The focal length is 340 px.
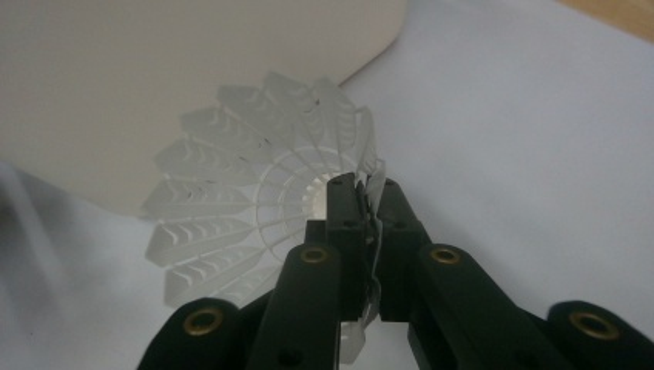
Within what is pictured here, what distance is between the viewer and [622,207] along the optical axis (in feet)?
0.625

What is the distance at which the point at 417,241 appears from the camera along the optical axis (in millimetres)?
78

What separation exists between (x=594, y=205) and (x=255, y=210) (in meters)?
0.192

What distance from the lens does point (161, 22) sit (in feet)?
0.389

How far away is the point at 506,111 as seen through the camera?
0.735ft

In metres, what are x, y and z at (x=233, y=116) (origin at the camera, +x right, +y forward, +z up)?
(-0.041, 0.149, 0.030)

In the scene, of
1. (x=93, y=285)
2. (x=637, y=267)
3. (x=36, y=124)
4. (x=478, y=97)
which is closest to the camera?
(x=36, y=124)

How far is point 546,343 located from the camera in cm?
4.9

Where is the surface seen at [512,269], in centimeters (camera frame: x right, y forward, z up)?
(10.1, 18.1, -4.6)

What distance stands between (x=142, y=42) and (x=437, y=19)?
8.97 inches

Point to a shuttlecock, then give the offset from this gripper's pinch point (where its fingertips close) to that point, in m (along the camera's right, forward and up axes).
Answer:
(255, 208), offset (-0.043, 0.047, -0.005)

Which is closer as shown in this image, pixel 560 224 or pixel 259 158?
pixel 259 158

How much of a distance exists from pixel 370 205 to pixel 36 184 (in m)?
0.255

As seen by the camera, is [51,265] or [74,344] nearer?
[74,344]

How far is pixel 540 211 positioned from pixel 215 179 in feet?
0.593

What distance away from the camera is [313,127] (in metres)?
0.159

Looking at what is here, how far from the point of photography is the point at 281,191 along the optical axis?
16.4cm

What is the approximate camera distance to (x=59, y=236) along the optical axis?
21.3cm
